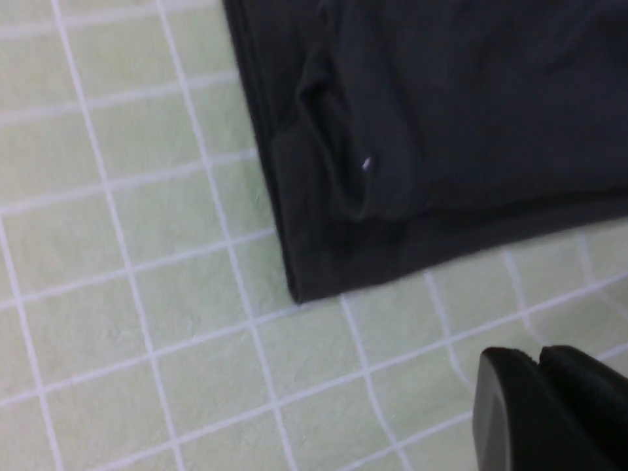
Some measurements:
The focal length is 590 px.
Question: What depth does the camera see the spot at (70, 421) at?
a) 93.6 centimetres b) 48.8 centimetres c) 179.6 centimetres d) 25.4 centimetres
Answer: d) 25.4 centimetres

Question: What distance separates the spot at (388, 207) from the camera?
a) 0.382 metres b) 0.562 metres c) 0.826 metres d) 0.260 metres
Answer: d) 0.260 metres

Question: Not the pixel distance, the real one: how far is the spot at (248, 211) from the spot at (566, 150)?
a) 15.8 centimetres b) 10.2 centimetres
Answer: a) 15.8 centimetres

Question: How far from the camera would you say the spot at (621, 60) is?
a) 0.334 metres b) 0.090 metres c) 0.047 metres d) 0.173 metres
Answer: a) 0.334 metres

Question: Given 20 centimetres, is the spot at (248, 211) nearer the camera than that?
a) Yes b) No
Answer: b) No

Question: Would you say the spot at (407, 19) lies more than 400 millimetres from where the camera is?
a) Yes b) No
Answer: b) No

